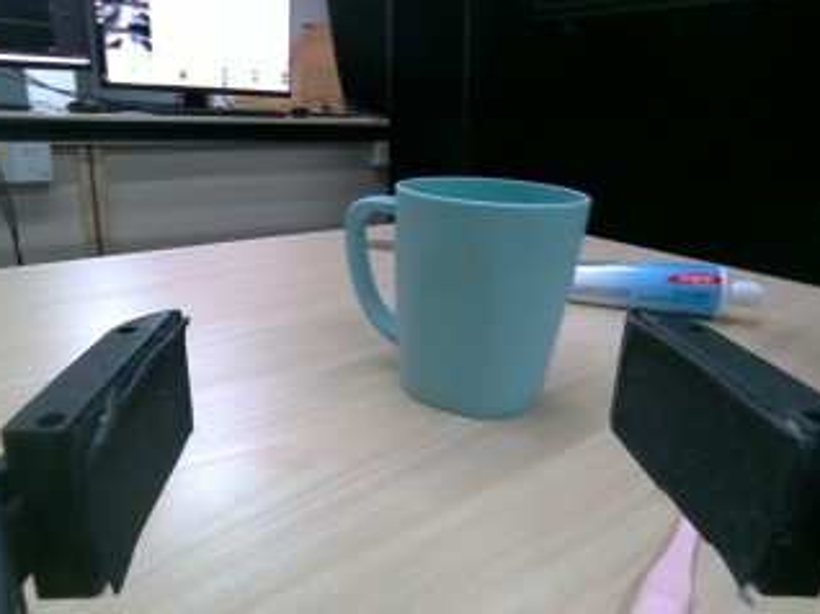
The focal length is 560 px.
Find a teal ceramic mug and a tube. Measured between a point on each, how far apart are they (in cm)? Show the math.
Teal ceramic mug: pixel (491, 233), depth ≈ 22.3 cm
Tube: pixel (687, 287), depth ≈ 38.6 cm
Gap in the image plane ≈ 18.0 cm
Depth gap = 38.6 - 22.3 = 16.3 cm
Straight-line distance = √(gap in the image plane² + depth gap²) = √(18.0² + 16.3²) = 24.3 cm
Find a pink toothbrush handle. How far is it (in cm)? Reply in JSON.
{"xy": [671, 568], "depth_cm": 17.7}
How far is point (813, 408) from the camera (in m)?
0.064
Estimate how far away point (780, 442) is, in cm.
6.3
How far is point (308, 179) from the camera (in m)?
1.712
